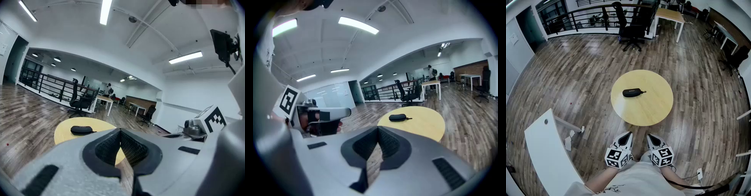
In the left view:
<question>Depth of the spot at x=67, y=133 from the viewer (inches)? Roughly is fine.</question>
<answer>I'd estimate 14 inches.</answer>
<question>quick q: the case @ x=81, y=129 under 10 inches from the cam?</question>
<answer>no</answer>
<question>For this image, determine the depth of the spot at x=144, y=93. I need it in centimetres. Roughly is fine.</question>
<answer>542 centimetres from the camera.</answer>
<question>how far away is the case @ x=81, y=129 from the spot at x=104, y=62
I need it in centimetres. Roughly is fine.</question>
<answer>Roughly 271 centimetres in a straight line.</answer>
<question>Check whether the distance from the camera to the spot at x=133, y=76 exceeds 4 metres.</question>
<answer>no</answer>
